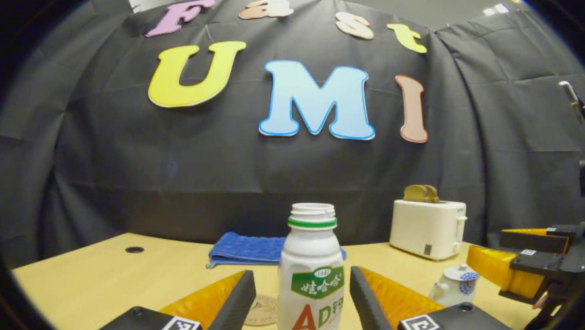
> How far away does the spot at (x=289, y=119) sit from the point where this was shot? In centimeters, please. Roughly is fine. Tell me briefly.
The estimated depth of the spot at (x=289, y=119) from the camera is 63 cm.
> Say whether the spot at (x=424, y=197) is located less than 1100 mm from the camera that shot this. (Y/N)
Y.
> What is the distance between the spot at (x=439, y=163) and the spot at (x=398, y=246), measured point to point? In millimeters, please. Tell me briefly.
The distance of the spot at (x=439, y=163) from the spot at (x=398, y=246) is about 400 mm.
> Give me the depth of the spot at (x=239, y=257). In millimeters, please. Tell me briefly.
The spot at (x=239, y=257) appears at a camera distance of 427 mm.
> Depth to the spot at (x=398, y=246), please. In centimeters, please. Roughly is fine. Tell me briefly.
The spot at (x=398, y=246) has a depth from the camera of 51 cm.
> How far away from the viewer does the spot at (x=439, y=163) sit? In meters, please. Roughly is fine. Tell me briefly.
The range from the camera to the spot at (x=439, y=163) is 0.65 m.
